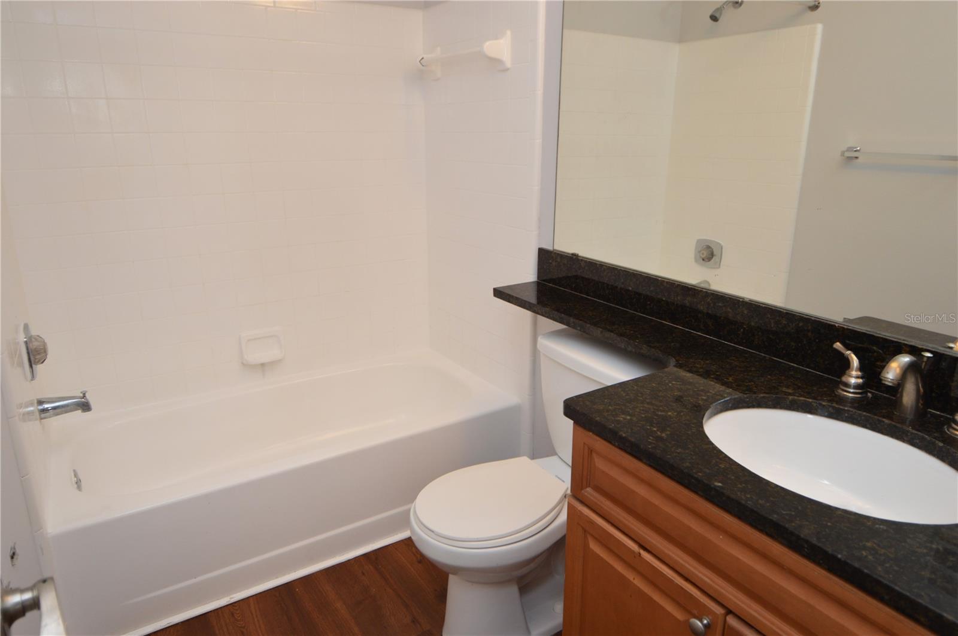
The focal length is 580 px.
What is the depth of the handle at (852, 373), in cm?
115.4
